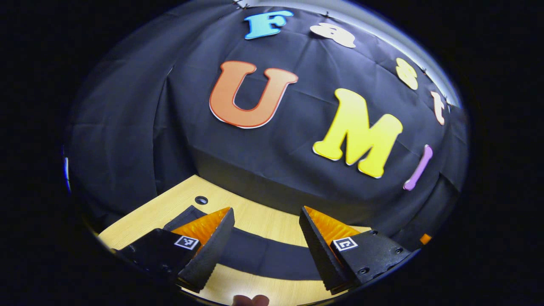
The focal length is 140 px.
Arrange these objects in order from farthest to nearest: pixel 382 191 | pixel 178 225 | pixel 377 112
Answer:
pixel 382 191 → pixel 377 112 → pixel 178 225

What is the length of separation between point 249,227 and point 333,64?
77.5 centimetres

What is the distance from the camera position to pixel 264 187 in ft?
1.739

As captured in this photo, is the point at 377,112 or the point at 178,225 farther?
the point at 377,112

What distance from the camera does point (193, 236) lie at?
75mm

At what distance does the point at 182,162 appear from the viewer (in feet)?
1.965

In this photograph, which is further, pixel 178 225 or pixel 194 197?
pixel 194 197

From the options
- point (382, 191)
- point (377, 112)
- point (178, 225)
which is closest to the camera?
point (178, 225)

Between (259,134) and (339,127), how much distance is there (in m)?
0.288

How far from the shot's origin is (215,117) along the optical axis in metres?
0.490

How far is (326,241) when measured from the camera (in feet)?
0.243

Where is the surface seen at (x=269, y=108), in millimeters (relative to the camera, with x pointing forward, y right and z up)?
(454, -5, 189)

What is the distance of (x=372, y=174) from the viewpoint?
43.8 centimetres

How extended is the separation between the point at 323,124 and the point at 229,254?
1.840 ft

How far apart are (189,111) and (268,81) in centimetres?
35.9

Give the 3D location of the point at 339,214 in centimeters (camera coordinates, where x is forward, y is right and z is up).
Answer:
(52.1, 32.0, -31.3)

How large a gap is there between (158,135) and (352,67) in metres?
0.943

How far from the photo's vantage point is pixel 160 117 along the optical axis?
472mm

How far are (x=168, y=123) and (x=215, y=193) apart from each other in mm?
447

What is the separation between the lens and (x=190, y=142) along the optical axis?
52.7cm

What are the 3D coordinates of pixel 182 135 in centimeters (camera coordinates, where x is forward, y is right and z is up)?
(52.4, -40.5, 10.6)

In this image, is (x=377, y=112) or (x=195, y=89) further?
(x=195, y=89)

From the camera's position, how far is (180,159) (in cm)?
59.0
